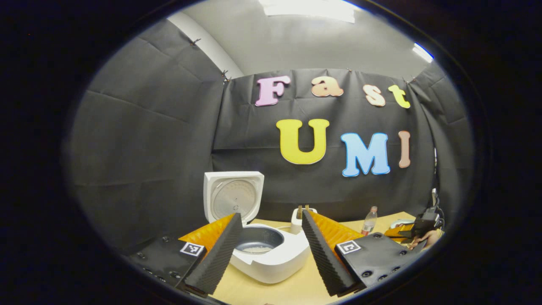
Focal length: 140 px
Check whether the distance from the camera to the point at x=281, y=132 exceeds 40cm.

yes

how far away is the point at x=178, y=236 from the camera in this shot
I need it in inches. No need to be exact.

about 22in

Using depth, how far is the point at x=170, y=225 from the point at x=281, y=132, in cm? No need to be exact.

about 101cm

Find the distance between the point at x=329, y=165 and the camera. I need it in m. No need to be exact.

about 0.82m

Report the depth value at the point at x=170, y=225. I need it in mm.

about 528mm

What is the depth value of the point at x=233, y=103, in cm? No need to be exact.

about 111cm

